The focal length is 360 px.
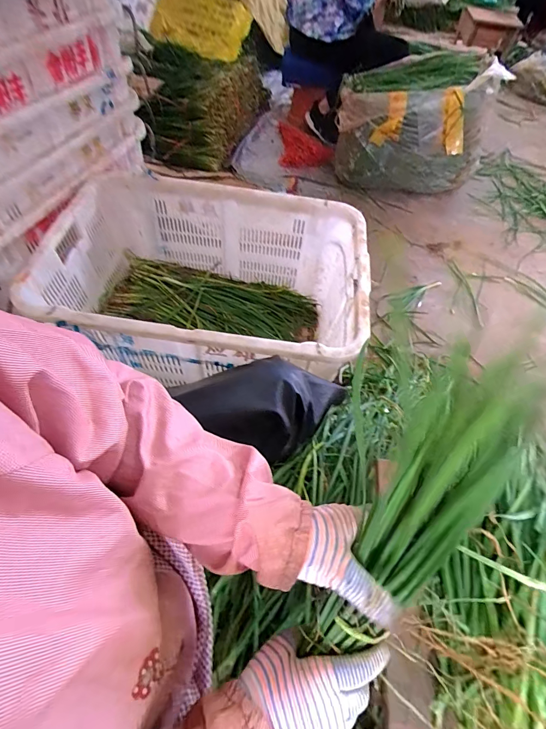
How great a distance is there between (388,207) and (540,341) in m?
0.766

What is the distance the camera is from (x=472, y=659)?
0.367m

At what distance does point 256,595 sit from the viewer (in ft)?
1.535

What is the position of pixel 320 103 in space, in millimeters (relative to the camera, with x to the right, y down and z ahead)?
(230, -1271, 1753)

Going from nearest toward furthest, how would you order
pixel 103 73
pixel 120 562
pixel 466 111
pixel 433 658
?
pixel 120 562, pixel 433 658, pixel 103 73, pixel 466 111

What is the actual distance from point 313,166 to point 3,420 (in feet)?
5.735

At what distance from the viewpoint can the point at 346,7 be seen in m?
1.601

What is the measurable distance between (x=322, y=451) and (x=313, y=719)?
0.325 m

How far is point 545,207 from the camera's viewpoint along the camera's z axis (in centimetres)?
160.5

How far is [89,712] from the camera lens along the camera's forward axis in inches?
8.85

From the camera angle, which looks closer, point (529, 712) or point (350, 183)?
point (529, 712)

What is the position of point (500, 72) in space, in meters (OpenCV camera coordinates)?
(0.828, -1.062, 1.305)

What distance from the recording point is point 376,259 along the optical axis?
1344 mm

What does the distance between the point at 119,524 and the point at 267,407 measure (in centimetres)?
24.7

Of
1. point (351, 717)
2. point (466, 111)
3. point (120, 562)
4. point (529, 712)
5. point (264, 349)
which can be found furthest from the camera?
point (466, 111)

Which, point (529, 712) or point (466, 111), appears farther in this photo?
point (466, 111)

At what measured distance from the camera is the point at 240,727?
28.7cm

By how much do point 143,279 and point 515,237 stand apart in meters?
1.474

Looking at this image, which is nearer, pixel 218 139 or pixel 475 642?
pixel 475 642

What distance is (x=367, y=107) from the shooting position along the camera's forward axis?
1.383 m

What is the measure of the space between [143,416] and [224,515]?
11.3 cm

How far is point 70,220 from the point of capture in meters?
0.777

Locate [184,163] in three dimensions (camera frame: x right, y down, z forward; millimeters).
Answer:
(-354, -803, 1435)
